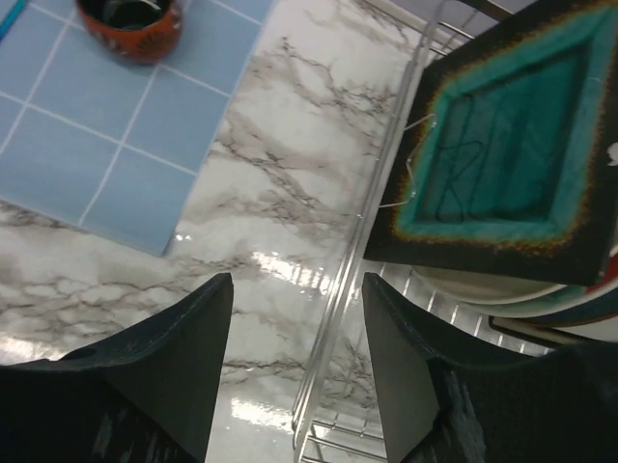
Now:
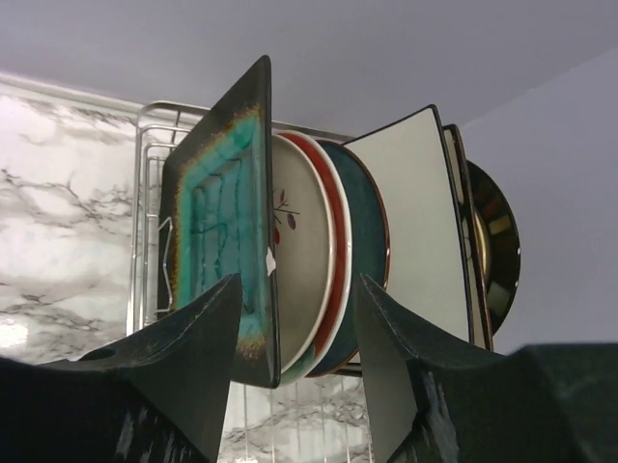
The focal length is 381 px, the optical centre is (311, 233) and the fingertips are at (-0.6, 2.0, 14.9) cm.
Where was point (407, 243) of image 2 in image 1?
out of view
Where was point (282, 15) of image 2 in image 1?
out of view
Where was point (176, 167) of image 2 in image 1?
[438, 75]
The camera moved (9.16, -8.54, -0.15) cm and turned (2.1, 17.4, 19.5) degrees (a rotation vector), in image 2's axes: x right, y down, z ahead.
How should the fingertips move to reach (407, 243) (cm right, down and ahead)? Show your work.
Same point in image 1: out of view, so can't triangulate
Depth by eye ≈ 32.4 cm
Right of the camera = (x - centre x) × depth / focal length = (407 - 311) × 32.4 / 381 = 8.2 cm
Down from the camera = (y - centre y) × depth / focal length = (243 - 233) × 32.4 / 381 = 0.9 cm
From the fingertips = (right, down, depth) - fingertips = (8.2, 0.9, 32.4) - (-0.6, 2.0, 14.9) = (8.8, -1.1, 17.5) cm
Between the fingers? no
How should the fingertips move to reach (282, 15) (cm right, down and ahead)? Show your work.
Same point in image 1: out of view, so can't triangulate
Depth by eye ≈ 32.1 cm
Right of the camera ≈ -2.5 cm
Down from the camera ≈ -18.6 cm
From the fingertips = (right, down, depth) - fingertips = (-2.5, -18.6, 32.1) - (-0.6, 2.0, 14.9) = (-1.9, -20.6, 17.2) cm
Between the fingers? no
